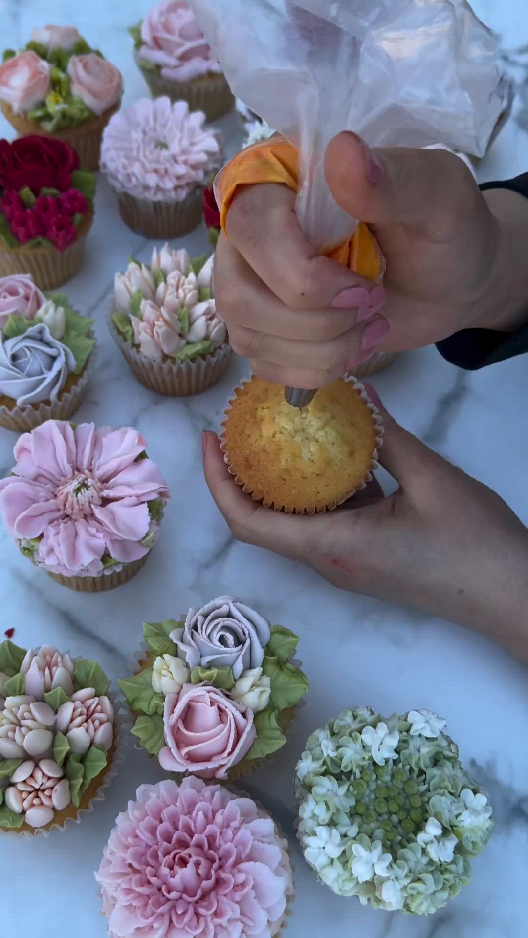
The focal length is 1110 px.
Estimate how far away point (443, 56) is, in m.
0.322
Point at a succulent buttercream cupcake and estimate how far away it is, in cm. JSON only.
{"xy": [390, 810], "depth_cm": 39.3}
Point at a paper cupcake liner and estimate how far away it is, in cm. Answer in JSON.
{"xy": [312, 508], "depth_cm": 46.8}
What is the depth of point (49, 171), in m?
0.536
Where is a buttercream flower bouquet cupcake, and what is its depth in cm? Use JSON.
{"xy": [214, 690], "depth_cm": 40.2}
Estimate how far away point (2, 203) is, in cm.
53.0
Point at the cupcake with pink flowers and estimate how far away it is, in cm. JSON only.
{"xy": [170, 323], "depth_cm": 50.5}
